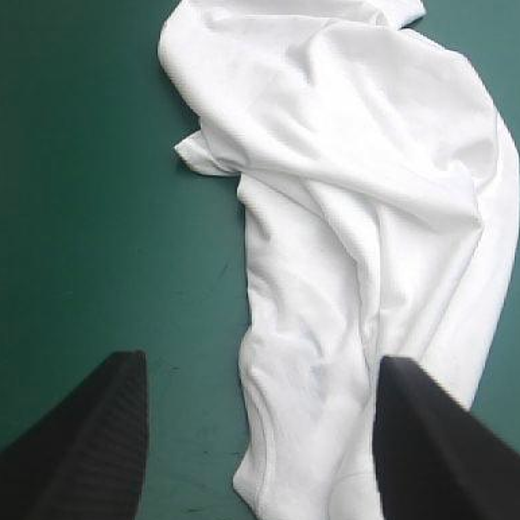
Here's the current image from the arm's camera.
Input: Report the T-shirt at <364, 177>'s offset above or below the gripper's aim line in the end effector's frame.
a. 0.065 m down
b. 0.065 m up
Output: a. 0.065 m down
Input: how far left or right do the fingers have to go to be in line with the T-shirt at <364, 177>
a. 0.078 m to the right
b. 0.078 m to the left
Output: a. 0.078 m to the right
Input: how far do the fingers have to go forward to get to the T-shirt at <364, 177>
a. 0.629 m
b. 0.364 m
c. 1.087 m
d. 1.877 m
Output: b. 0.364 m
